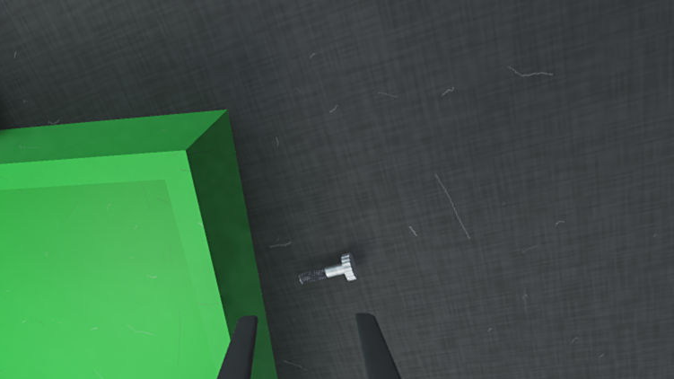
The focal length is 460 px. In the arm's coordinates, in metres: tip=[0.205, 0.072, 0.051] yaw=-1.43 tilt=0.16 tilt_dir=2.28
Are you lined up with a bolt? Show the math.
Bolt: at (332, 270)
Where the gripper would land: (317, 252)
Offset right in the picture ≈ 0.007 m
Offset up in the picture ≈ -0.004 m
Picture right, in the arm's axes = (cos(yaw), sin(yaw)) = (cos(-1.43), sin(-1.43)) = (0.140, -0.990)
Picture up, in the arm's axes = (-sin(yaw), cos(yaw)) = (0.990, 0.140)
Move = offset right × picture right + offset up × picture up = 0.007 × (0.140, -0.990) + (-0.004) × (0.990, 0.140) = (-0.003, -0.007) m
Target = tip + move = (0.205, 0.072) + (-0.003, -0.007) = (0.202, 0.065) m
Length of the move = √((-0.003)² + (-0.007)²) = 0.008 m
Lined up (within 0.02 m)? 0.008 < 0.02, so yes
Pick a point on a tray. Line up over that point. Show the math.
Tray: at (83, 277)
Where the gripper would land: (317, 252)
Offset right in the picture ≈ -0.095 m
Offset up in the picture ≈ -0.015 m
Picture right, in the arm's axes = (cos(yaw), sin(yaw)) = (cos(-1.43), sin(-1.43)) = (0.140, -0.990)
Picture up, in the arm's axes = (-sin(yaw), cos(yaw)) = (0.990, 0.140)
Move = offset right × picture right + offset up × picture up = -0.095 × (0.140, -0.990) + (-0.015) × (0.990, 0.140) = (-0.028, 0.092) m
Target = tip + move = (0.205, 0.072) + (-0.028, 0.092) = (0.177, 0.164) m
Length of the move = √((-0.028)² + 0.092²) = 0.096 m
Lined up to begin with (within 0.02 m)? 0.096 ≥ 0.02, so no
